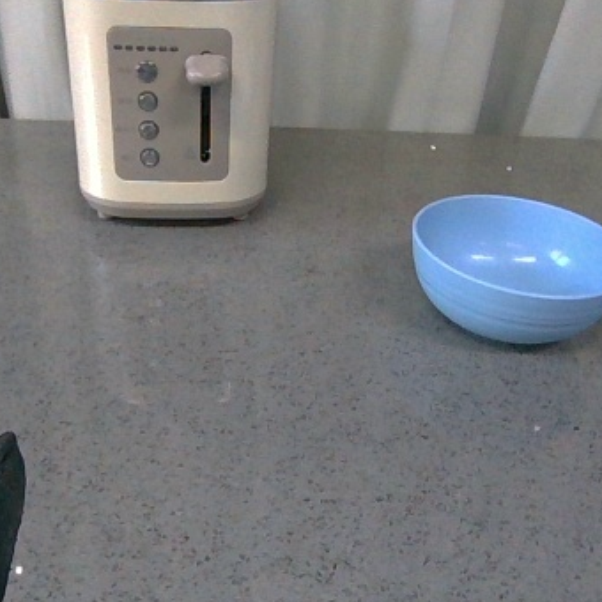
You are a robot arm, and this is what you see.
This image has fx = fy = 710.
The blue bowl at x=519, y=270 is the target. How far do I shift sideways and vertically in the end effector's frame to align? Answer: Right: 181 millimetres; down: 150 millimetres.
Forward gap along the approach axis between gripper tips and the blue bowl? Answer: 359 millimetres.
